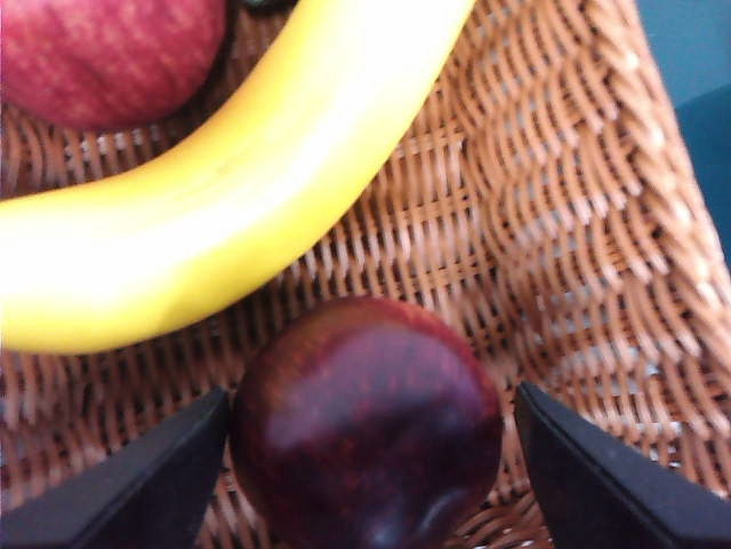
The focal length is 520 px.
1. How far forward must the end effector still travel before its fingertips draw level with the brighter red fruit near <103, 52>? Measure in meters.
The brighter red fruit near <103, 52> is 0.018 meters ahead.
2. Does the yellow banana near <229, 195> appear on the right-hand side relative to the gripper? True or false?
False
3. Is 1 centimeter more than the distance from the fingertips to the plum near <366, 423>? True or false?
False
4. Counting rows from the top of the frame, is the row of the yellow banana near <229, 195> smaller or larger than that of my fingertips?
The row number is smaller for the yellow banana near <229, 195>.
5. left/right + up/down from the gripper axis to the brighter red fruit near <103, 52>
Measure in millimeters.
The sideways and vertical offset from the gripper's axis to the brighter red fruit near <103, 52> is 60 millimeters left and 77 millimeters up.
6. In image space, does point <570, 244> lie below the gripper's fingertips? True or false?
False.
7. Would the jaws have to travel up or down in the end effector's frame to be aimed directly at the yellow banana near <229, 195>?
For pointing at the yellow banana near <229, 195>, the required vertical shift in gripper coordinates is up.
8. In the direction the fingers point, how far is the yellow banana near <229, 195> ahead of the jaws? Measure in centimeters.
Around 1.6 centimeters forward.
